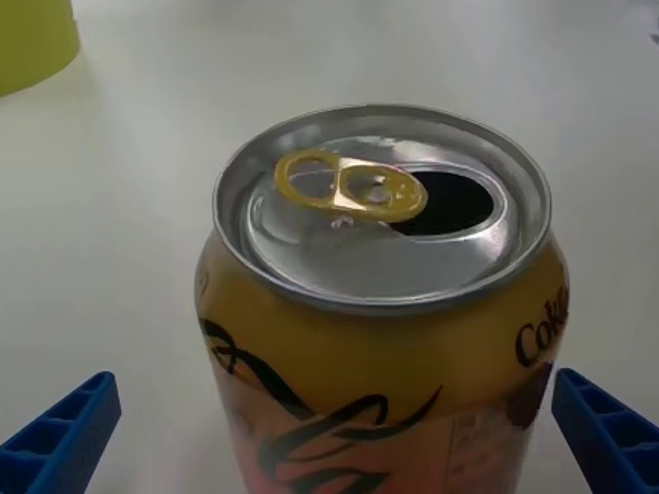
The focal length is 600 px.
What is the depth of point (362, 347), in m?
0.082
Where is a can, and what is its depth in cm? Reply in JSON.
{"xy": [379, 382], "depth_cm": 8.3}
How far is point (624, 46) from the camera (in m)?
0.428
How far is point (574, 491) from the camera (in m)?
0.179
